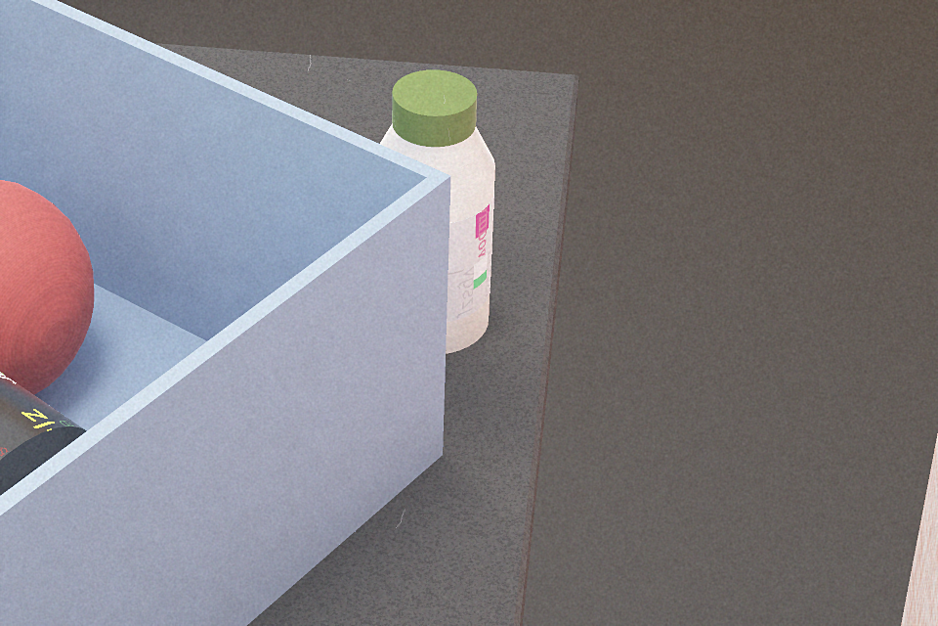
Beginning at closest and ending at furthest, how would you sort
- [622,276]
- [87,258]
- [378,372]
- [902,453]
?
[378,372] < [87,258] < [902,453] < [622,276]

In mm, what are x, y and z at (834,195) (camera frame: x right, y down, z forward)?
(329, -106, 2239)

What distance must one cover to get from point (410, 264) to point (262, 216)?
81mm

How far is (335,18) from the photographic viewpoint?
8.049ft

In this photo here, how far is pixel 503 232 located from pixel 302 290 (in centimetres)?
23.9

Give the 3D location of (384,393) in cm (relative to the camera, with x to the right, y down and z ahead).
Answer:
(-2.8, 2.7, 82.8)

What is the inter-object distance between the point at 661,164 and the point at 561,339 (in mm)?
277

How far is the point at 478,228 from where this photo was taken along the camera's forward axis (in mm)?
899

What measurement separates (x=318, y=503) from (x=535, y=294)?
0.171 m

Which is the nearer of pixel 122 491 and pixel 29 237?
pixel 122 491

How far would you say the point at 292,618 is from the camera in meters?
0.815

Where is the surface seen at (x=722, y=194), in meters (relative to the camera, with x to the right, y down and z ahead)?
(0.228, -0.107, 2.235)

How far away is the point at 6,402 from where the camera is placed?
76.1cm

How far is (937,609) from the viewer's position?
1.152m

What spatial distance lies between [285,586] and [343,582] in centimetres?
2.0

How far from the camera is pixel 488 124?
1047mm

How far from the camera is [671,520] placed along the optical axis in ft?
6.212

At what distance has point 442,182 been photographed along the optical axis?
0.804 m

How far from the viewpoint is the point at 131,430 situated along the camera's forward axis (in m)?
0.711

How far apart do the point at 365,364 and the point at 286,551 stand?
0.067 metres

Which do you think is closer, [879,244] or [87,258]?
[87,258]

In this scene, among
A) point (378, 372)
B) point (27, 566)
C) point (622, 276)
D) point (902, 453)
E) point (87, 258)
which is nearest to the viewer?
point (27, 566)

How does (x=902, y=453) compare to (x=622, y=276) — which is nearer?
(x=902, y=453)
